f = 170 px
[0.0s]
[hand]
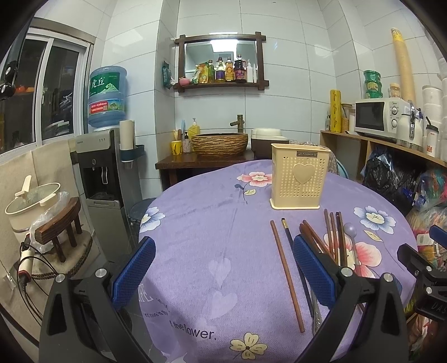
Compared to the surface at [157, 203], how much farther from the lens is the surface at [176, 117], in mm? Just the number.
878
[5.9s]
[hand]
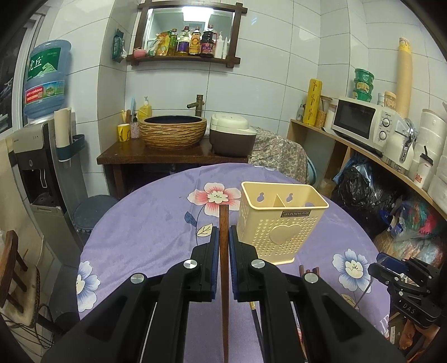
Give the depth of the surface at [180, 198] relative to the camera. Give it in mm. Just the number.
470
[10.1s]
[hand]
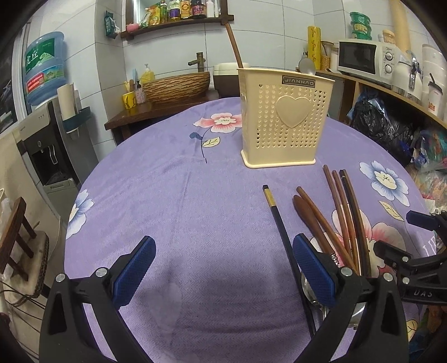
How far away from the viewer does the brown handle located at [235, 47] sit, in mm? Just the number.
199
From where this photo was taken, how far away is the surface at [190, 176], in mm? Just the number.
264
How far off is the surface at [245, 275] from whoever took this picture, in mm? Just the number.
144
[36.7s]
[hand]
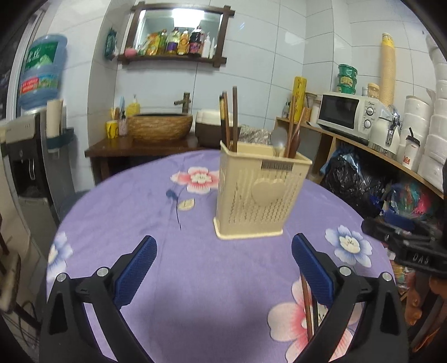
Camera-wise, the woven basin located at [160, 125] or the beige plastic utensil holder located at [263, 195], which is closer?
beige plastic utensil holder
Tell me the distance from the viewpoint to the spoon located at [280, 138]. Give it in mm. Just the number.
287
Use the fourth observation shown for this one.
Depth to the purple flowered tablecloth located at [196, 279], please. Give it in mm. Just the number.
210
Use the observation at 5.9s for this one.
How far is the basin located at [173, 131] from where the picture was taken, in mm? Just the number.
746
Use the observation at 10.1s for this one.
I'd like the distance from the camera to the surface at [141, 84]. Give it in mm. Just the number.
906
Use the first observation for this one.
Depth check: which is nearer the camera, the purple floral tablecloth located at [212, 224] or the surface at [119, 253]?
purple floral tablecloth located at [212, 224]
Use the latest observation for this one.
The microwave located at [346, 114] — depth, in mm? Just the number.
732
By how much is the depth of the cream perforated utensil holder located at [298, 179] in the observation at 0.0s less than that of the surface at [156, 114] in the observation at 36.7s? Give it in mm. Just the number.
607
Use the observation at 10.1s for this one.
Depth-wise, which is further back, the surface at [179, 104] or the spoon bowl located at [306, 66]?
surface at [179, 104]
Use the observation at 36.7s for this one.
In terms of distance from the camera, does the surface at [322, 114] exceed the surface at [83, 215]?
Yes.
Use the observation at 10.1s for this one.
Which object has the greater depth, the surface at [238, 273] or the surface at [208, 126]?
surface at [208, 126]
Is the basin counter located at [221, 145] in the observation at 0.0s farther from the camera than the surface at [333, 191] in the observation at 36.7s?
Yes.
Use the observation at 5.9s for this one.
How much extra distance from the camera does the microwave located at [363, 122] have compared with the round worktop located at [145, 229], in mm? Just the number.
313
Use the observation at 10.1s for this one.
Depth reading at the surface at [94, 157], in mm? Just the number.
812
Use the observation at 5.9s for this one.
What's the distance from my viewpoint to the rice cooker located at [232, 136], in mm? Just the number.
751
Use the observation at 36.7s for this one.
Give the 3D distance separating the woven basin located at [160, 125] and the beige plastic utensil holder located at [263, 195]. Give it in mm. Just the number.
677
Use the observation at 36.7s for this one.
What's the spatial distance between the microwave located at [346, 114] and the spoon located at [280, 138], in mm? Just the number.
822
